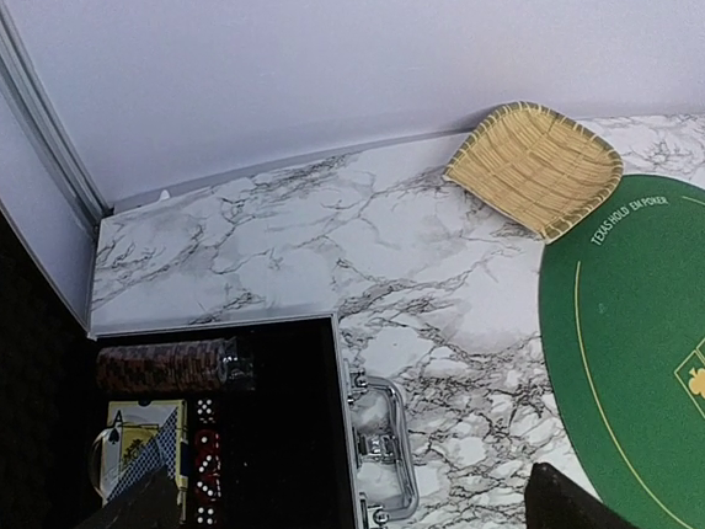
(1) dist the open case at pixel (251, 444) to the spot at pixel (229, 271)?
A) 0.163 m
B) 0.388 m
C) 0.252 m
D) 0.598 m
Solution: A) 0.163 m
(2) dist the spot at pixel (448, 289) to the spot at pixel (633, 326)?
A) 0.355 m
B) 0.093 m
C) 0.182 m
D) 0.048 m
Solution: C) 0.182 m
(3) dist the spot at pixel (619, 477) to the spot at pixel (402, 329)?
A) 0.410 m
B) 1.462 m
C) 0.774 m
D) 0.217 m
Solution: D) 0.217 m
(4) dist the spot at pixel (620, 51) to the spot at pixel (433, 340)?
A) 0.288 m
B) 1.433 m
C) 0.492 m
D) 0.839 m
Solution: C) 0.492 m
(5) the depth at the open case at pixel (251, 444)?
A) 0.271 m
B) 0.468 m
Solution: A) 0.271 m
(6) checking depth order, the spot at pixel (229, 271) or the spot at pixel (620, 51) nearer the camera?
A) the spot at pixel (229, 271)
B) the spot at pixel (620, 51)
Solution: A) the spot at pixel (229, 271)
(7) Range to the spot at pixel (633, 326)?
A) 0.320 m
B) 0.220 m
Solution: A) 0.320 m
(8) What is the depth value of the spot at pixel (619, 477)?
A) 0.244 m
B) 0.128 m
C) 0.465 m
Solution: A) 0.244 m
